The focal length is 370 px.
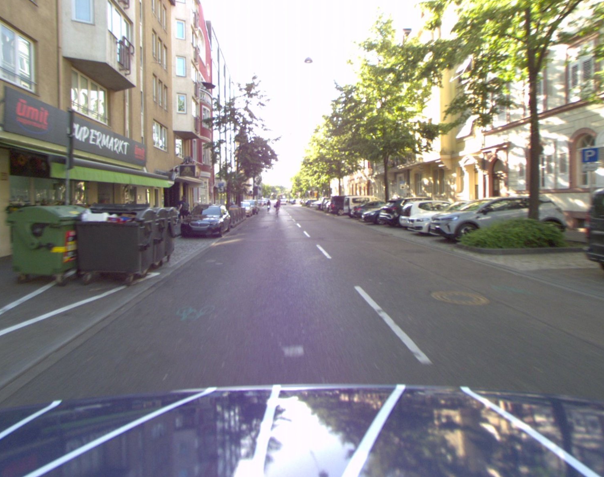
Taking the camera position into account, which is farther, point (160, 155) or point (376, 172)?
point (376, 172)

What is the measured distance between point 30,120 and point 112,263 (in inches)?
199

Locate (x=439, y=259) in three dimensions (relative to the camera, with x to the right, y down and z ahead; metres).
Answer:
(3.83, 0.53, 10.78)

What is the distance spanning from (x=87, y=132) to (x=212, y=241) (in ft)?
21.1

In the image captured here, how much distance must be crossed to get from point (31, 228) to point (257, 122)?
28.3 metres

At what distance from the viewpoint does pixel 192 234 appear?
15.4 meters

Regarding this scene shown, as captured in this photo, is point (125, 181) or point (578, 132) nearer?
point (125, 181)

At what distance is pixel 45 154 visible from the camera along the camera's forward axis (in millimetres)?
9705

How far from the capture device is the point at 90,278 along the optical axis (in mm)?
6655

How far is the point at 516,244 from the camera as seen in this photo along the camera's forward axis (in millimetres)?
10819

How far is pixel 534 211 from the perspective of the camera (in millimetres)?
11359

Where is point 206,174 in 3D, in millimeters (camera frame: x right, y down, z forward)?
(-9602, -6400, 35350)

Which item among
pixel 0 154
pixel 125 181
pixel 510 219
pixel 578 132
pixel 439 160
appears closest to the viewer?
pixel 0 154

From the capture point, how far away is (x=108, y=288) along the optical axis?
722 cm

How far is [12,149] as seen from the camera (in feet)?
28.0

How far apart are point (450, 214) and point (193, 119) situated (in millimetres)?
19712

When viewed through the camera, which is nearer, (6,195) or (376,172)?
(6,195)

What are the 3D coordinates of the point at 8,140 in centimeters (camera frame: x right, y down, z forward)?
(-685, -228, 786)

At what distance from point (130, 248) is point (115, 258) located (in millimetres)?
321

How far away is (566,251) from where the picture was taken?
11115 millimetres

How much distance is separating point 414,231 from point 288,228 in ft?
27.5

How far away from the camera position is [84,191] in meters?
13.9

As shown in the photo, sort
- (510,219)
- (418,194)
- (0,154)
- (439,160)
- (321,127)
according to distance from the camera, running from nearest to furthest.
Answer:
1. (0,154)
2. (510,219)
3. (439,160)
4. (418,194)
5. (321,127)
